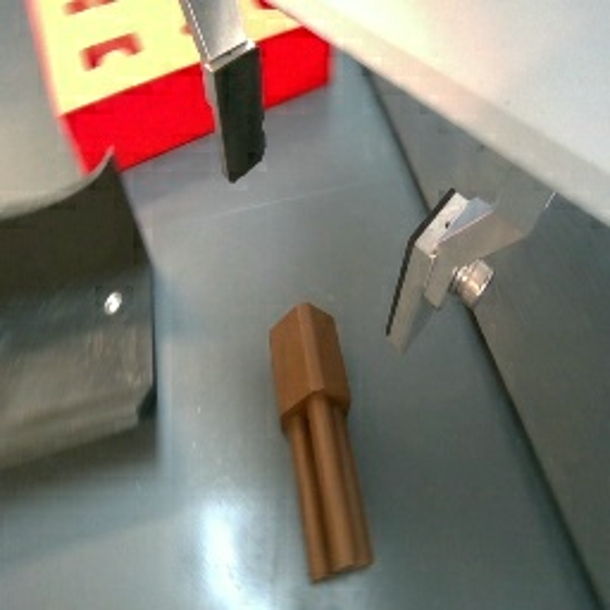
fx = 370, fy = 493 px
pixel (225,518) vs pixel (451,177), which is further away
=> That's pixel (451,177).
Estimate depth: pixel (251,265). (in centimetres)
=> Estimated at 26.5 cm.
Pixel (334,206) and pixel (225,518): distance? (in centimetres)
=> Somewhere around 18.5 cm.
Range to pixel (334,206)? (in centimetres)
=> The camera is 29.1 cm from pixel (334,206).
